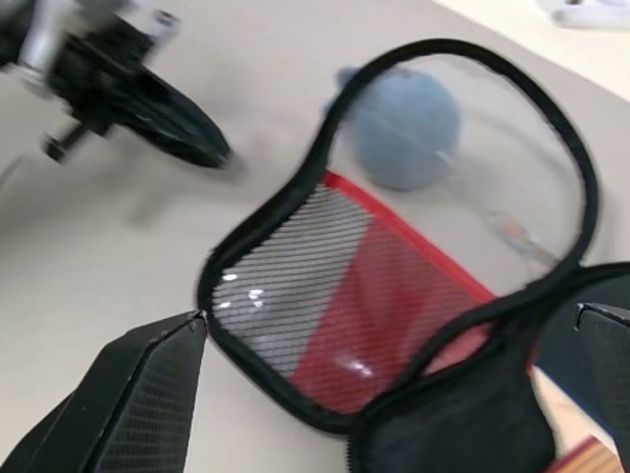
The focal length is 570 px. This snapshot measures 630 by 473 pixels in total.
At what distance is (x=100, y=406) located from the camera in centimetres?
6.7

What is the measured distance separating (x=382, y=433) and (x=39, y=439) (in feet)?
0.689

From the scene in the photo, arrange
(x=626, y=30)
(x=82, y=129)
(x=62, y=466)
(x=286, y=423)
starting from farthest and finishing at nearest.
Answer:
(x=626, y=30) → (x=82, y=129) → (x=286, y=423) → (x=62, y=466)

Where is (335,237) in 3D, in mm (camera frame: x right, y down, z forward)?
(12, 1, 325)

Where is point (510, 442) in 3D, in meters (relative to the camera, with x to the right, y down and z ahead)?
(0.091, 0.095, 0.249)

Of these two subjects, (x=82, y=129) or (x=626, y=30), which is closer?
(x=82, y=129)

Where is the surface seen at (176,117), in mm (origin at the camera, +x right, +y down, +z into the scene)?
(-90, -76, 370)

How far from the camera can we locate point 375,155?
38.0 cm

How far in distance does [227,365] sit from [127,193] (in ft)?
0.524

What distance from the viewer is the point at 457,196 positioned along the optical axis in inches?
15.37

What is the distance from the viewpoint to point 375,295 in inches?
12.17

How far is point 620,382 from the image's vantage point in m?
0.089

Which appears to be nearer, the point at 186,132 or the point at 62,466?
the point at 62,466

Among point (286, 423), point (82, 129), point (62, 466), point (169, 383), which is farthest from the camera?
point (82, 129)

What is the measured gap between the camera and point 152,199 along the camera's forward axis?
1.246 ft

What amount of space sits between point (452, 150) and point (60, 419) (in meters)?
0.361

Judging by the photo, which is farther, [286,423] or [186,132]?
[186,132]

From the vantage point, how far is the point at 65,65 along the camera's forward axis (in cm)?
32.8

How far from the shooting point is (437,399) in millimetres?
263

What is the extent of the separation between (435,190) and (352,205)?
0.280 ft

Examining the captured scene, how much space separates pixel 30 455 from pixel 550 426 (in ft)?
0.827

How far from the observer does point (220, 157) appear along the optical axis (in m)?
0.389
